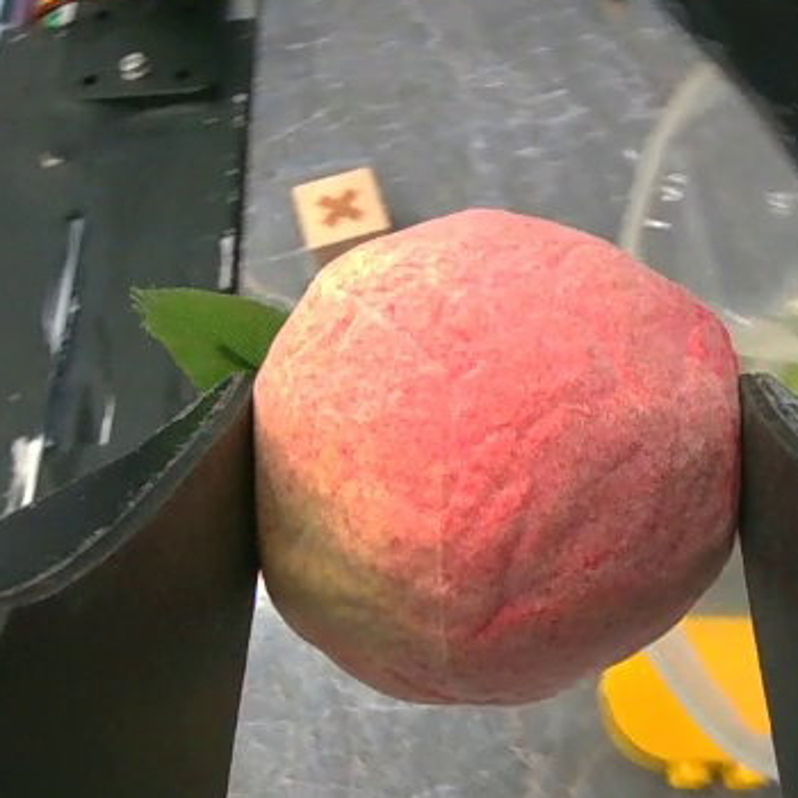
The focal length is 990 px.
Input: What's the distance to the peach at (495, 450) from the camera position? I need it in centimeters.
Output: Depth: 11.2cm.
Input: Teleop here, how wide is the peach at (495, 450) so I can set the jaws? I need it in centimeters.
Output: I'd put it at 6.4cm.
